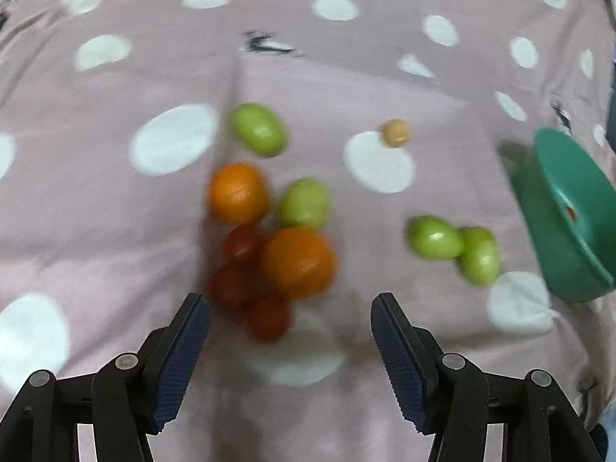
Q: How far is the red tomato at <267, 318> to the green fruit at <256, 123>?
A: About 14.8 centimeters, straight-line.
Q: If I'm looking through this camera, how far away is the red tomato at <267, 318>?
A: About 17.4 centimeters.
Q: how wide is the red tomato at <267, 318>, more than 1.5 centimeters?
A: Yep.
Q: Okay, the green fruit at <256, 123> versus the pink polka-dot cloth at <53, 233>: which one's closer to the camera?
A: The pink polka-dot cloth, it seems.
